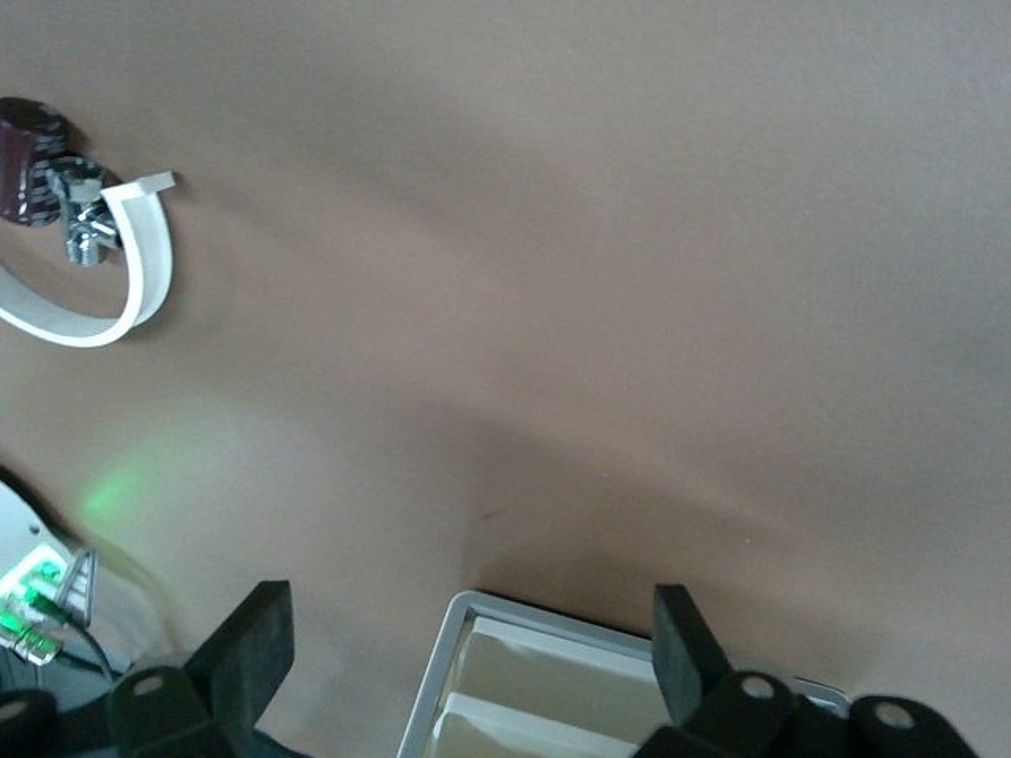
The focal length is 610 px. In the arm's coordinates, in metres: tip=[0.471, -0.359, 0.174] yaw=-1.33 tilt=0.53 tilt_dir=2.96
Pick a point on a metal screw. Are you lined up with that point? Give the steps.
Metal screw: pixel (893, 714)
Spot straight below the gripper: (571, 322)
Error right in the image ≈ 0.081 m
Error up in the image ≈ 0.045 m, after correcting for the viewing angle (in raw pixels, the point is below the landing spot)
Image right, in the arm's axes = (cos(yaw), sin(yaw)) = (cos(-1.33), sin(-1.33)) = (0.238, -0.971)
Image up, in the arm's axes = (-sin(yaw), cos(yaw)) = (0.971, 0.238)
Move = error right * image right + error up * image up = 0.081 * (0.238, -0.971) + 0.045 * (0.971, 0.238) = (0.063, -0.068) m
New position = tip + move = (0.471, -0.359) + (0.063, -0.068) = (0.534, -0.427) m
Length of the move = sqrt(0.063^2 + (-0.068)^2) = 0.093 m
Lined up (within 0.02 m)? 0.093 >= 0.02, so no
